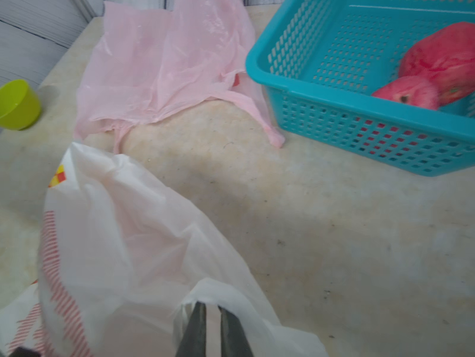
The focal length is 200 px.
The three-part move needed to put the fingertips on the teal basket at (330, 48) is 183 millimeters to the right, 132 millimeters up and 319 millimeters forward.
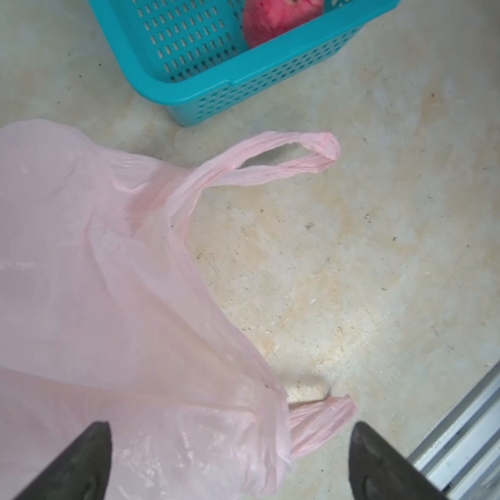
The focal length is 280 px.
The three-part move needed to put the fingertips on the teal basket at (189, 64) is 29 millimeters to the left, 128 millimeters up and 277 millimeters forward.
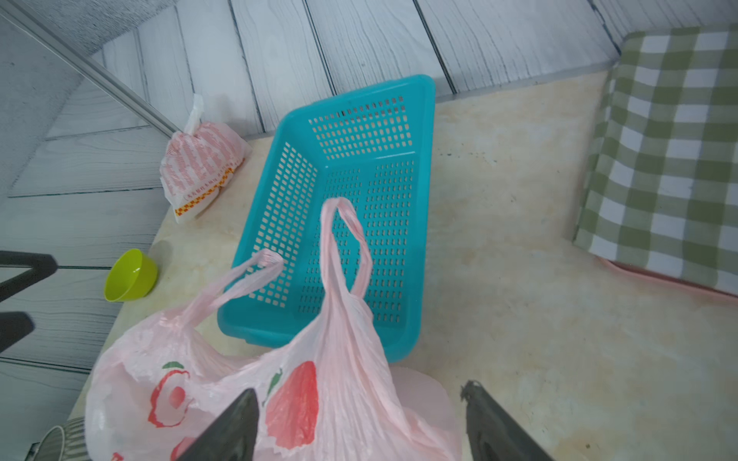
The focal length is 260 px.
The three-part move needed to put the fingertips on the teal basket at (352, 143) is 24 millimeters to the left, 35 millimeters up and 397 millimeters forward.
